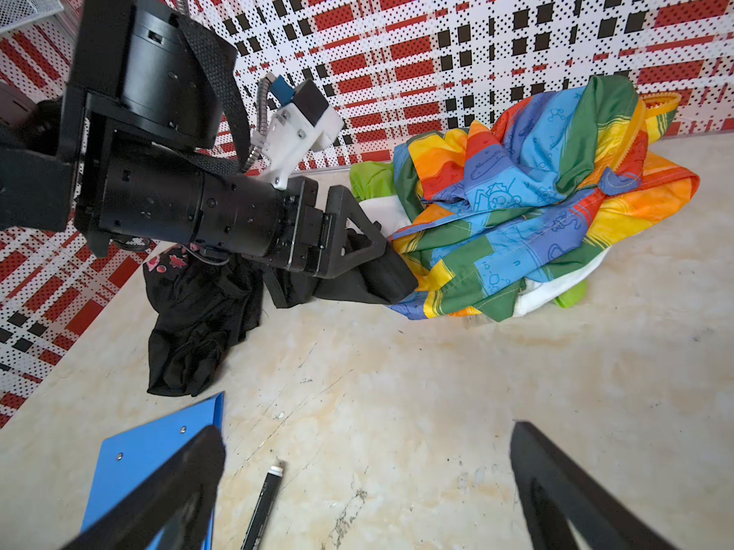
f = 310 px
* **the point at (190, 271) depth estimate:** 16.9 inches
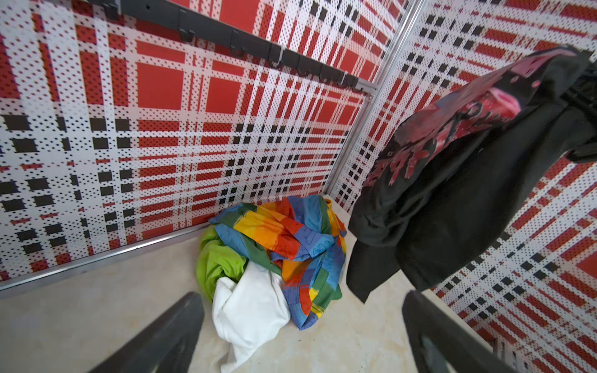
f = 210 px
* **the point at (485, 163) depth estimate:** 8.8 inches
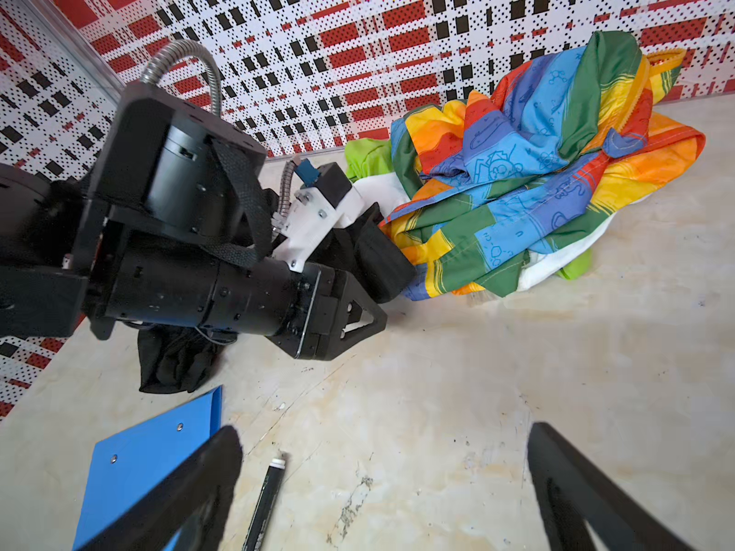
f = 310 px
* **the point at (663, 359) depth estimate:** 9.9 inches
